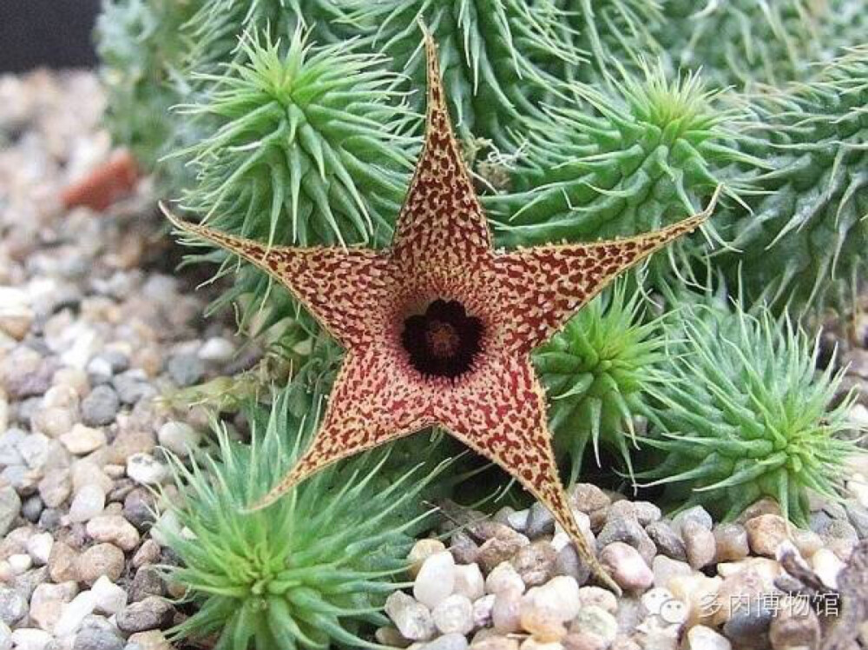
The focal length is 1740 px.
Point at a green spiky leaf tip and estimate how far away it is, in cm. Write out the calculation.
Position in the image: (297, 149)
Edges: (224, 303), (341, 45)
Apparent size = sqrt((341 - 224)^2 + (303 - 45)^2) = 283 px
Actual size ≈ 2.4 cm
Distance from the camera = focal length * actual size / apparent size = 1740 * 2.4 / 283 = 14.8 cm
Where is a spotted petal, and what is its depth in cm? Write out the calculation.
Position in the image: (441, 197)
Edges: (427, 34), (443, 274)
Apparent size = sqrt((443 - 427)^2 + (274 - 34)^2) = 241 px
Actual size ≈ 1.9 cm
Distance from the camera = focal length * actual size / apparent size = 1740 * 1.9 / 241 = 13.7 cm
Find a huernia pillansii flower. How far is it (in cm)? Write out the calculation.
Position in the image: (443, 323)
Edges: (166, 210), (613, 588)
Apparent size = sqrt((613 - 166)^2 + (588 - 210)^2) = 585 px
Actual size ≈ 4.7 cm
Distance from the camera = focal length * actual size / apparent size = 1740 * 4.7 / 585 = 14.0 cm
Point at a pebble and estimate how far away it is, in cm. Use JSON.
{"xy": [435, 579], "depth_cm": 13.6}
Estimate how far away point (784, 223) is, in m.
0.157
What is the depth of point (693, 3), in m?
0.177
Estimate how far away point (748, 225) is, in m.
0.158
